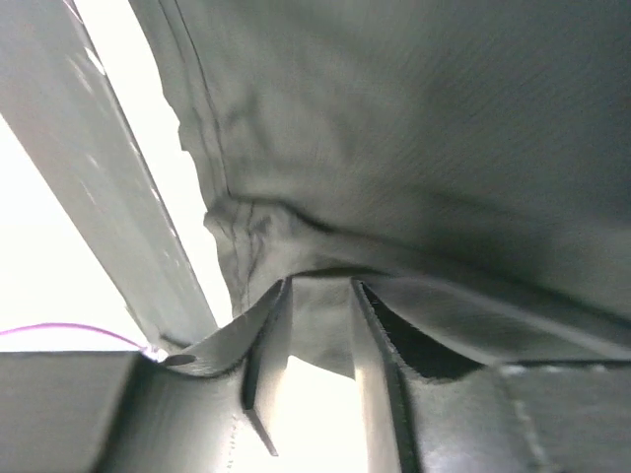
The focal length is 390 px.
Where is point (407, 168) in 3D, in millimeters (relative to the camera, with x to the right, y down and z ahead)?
(26, -23, 119)

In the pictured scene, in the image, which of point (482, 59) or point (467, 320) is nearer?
point (482, 59)

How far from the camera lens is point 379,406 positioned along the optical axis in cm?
7.4

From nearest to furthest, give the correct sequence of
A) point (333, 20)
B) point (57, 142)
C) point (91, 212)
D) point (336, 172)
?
point (333, 20)
point (336, 172)
point (57, 142)
point (91, 212)

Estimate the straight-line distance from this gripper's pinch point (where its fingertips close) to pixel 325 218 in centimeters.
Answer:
2.7

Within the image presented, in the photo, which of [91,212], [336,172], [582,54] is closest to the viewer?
[582,54]

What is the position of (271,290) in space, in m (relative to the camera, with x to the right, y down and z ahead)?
(-0.018, 0.016, 0.133)

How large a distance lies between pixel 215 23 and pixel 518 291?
13.0 centimetres

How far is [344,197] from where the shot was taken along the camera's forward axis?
5.48 inches

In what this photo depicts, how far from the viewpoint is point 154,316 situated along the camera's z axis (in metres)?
0.344

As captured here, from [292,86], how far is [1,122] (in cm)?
24.0

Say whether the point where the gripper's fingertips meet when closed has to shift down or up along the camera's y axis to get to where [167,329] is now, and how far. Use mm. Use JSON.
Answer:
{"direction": "down", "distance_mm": 59}

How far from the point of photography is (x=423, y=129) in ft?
0.357

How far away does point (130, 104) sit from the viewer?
174 millimetres

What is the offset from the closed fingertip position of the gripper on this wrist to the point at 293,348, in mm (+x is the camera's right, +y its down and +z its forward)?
(-14, 38, 54)

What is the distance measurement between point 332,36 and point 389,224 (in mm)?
62

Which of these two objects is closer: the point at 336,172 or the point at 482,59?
the point at 482,59

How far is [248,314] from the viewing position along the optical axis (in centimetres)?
10.7

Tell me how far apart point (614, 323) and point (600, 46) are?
79 millimetres

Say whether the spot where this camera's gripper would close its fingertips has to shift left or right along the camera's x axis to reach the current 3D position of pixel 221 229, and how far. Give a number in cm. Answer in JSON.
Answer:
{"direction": "left", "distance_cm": 4.8}

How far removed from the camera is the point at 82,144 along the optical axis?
21.6cm

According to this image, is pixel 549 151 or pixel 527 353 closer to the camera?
pixel 549 151

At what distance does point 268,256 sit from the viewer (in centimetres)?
17.9

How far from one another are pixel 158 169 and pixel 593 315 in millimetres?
192

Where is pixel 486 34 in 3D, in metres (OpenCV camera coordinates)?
(0.037, -0.047, 0.087)

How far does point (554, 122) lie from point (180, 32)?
0.396ft

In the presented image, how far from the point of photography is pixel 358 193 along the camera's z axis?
13.5 cm
